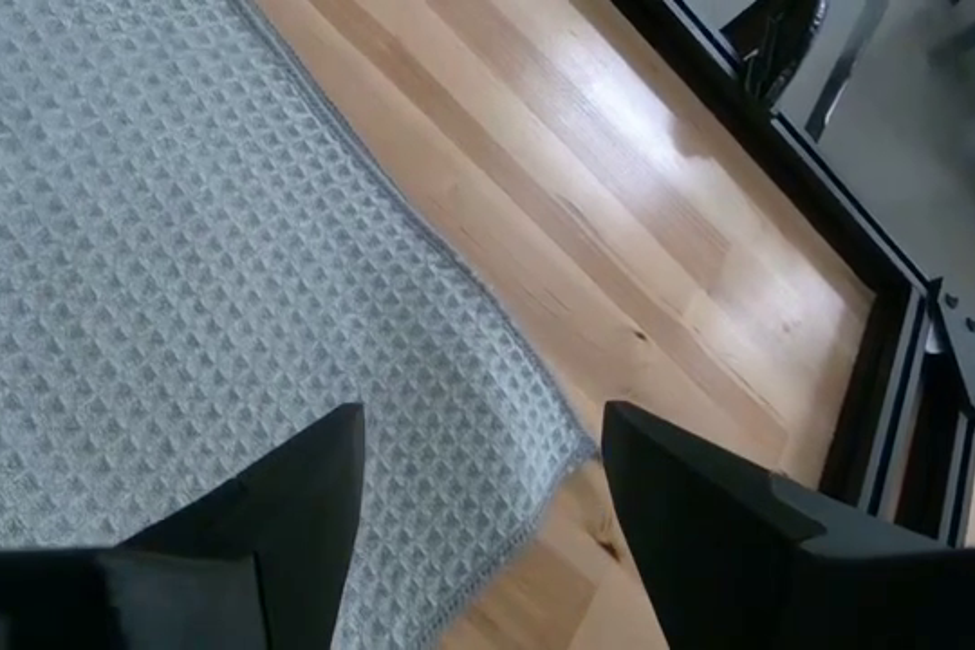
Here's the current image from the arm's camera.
How deep is the waffle-textured cloth located at (154, 273) relative to the fingertips, in the gripper's pointing direction? Roughly is fine.
Estimated 8 cm.
Where does the waffle-textured cloth located at (154, 273) sit, left or right, with respect to the gripper?
From what I can see, left.
